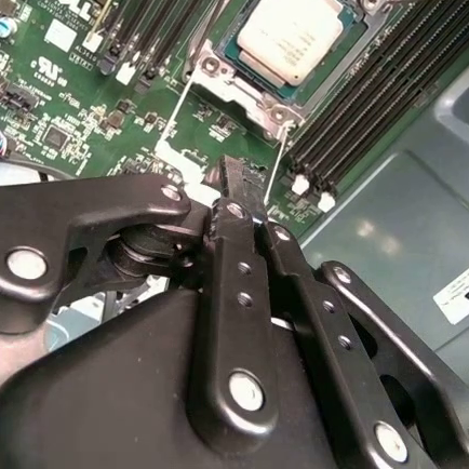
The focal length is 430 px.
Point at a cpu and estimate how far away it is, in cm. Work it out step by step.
Location: (295, 26)
Edges: (259, 1), (326, 53)
Span in the image = √((326 − 259)² + (53 − 1)²) = 85 px
True span ≈ 4.3 cm
Distance = focal length × true span ÷ span in the image = 430 × 4.3 ÷ 85 = 21.8 cm
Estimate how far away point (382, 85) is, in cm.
23.1
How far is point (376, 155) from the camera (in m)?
0.253
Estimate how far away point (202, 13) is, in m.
0.214
